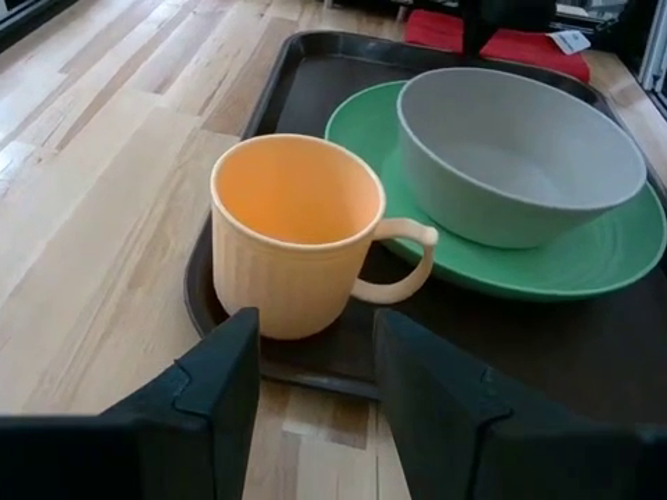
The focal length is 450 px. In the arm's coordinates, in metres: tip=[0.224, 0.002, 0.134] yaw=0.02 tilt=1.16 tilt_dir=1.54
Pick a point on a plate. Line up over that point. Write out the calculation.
Plate: pixel (605, 254)
Going straight down, the gripper lands: below the picture
Error right in the picture ≈ 0.230 m
Error up in the picture ≈ 0.161 m
Picture right, in the arm's axes = (cos(yaw), sin(yaw)) = (cos(0.02), sin(0.02)) = (1.000, 0.020)
Picture up, in the arm's axes = (-sin(yaw), cos(yaw)) = (-0.020, 1.000)
Move = error right × picture right + error up × picture up = 0.230 × (1.000, 0.020) + 0.161 × (-0.020, 1.000) = (0.227, 0.166) m
Target = tip + move = (0.224, 0.002) + (0.227, 0.166) = (0.451, 0.168) m
Length of the move = √(0.227² + 0.166²) = 0.281 m
Already lined up (within 0.02 m)? 0.281 ≥ 0.02, so no
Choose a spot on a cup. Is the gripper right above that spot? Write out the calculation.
Cup: pixel (299, 222)
Going straight down, the gripper lands: below the picture
Error right in the picture ≈ 0.009 m
Error up in the picture ≈ 0.149 m
Picture right, in the arm's axes = (cos(yaw), sin(yaw)) = (cos(0.02), sin(0.02)) = (1.000, 0.020)
Picture up, in the arm's axes = (-sin(yaw), cos(yaw)) = (-0.020, 1.000)
Move = error right × picture right + error up × picture up = 0.009 × (1.000, 0.020) + 0.149 × (-0.020, 1.000) = (0.006, 0.149) m
Target = tip + move = (0.224, 0.002) + (0.006, 0.149) = (0.230, 0.151) m
Length of the move = √(0.006² + 0.149²) = 0.149 m
Lined up (within 0.02 m)? 0.149 ≥ 0.02, so no
